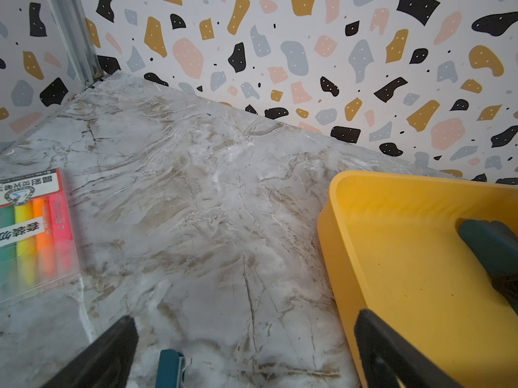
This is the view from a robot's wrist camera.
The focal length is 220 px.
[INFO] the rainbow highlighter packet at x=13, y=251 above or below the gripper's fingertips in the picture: above
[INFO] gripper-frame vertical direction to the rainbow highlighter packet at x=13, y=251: down
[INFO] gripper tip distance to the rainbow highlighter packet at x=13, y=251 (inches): 9.2
